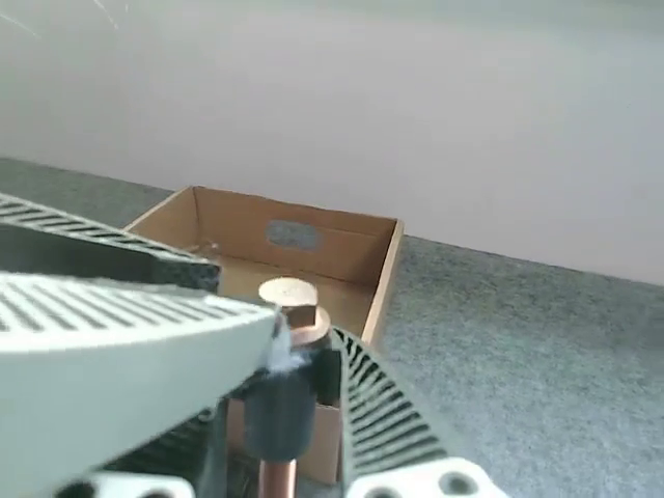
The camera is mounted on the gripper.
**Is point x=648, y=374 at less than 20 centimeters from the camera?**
No.

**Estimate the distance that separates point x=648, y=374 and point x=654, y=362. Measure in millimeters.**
16 millimeters.

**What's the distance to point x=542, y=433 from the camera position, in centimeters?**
28.1 centimeters.

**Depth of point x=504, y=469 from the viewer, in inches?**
10.2 inches.

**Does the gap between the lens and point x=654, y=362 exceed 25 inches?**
No.

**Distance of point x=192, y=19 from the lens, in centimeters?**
44.9 centimeters.

